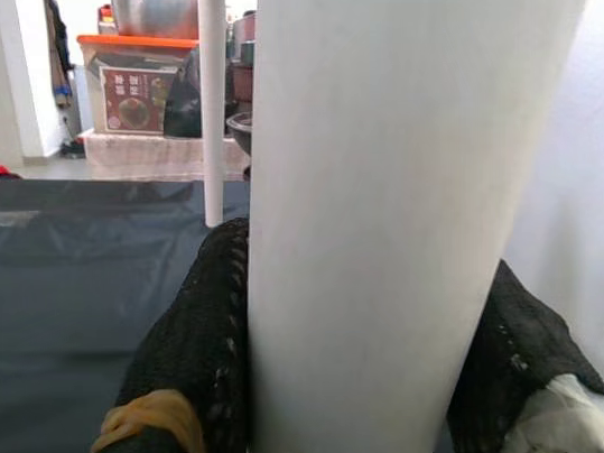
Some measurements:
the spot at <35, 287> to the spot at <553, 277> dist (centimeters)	63
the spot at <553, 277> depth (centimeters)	56
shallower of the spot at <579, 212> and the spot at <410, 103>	spot at <410, 103>
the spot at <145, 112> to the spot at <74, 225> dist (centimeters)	75
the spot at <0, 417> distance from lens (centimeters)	36
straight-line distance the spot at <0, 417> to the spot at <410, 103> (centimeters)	43
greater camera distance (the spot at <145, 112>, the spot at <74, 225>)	spot at <145, 112>
